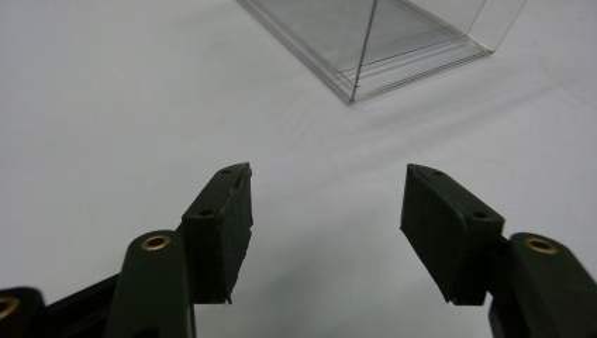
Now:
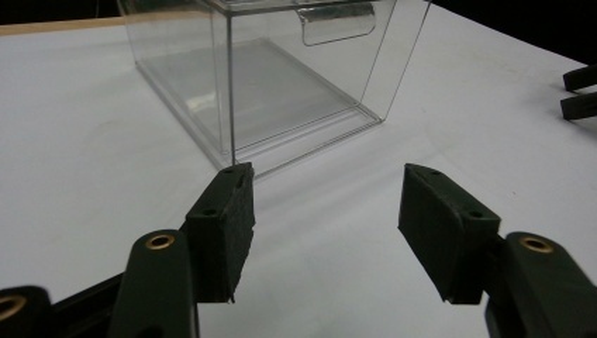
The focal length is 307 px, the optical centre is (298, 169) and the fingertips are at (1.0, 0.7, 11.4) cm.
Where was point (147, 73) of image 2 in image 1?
[247, 3]
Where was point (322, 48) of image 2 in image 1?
out of view
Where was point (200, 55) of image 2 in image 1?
out of view
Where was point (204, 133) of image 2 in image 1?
[313, 54]
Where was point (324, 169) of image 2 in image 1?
[435, 94]
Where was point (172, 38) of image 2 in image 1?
out of view
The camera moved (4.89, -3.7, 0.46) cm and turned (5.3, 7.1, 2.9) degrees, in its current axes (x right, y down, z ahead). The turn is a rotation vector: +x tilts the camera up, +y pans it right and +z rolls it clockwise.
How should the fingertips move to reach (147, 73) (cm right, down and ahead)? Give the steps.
Same point in image 1: (247, 3)
Lens distortion: small
Without the rotation = (247, 3) rotated by (-5.3, -7.1, -2.9) degrees = (202, 37)
Disparity in x = 202 - 147 = 55 px
Pixels from centre = 202 - 298 = -96 px
Depth = (focal length * move right - pixels from centre * move ahead) / disparity = (307 * 4.89 - (-96) * 0.46) / 55 = (1501.23 - (-44.16)) / 55 = 1545.39 / 55 = 28.1 cm
Right of the camera ~ -14.1 cm
Down from the camera ~ -8.8 cm
Offset = (right, down, depth) - fingertips = (-14.1, -8.8, 28.1) - (1.0, 0.7, 11.4) = (-15.1, -9.5, 16.7) cm
Would closing now pinch that exact spot? no
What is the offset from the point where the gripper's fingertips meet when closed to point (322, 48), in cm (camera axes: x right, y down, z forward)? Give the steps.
Same point in image 1: out of view, so can't triangulate
Depth ~ 19.9 cm
Right of the camera = (x - centre x) * depth / focal length = (322 - 298) * 19.9 / 307 = 1.6 cm
Down from the camera = (y - centre y) * depth / focal length = (48 - 169) * 19.9 / 307 = -7.8 cm
Offset = (right, down, depth) - fingertips = (1.6, -7.8, 19.9) - (1.0, 0.7, 11.4) = (0.6, -8.5, 8.5) cm
Would closing now pinch that exact spot? no
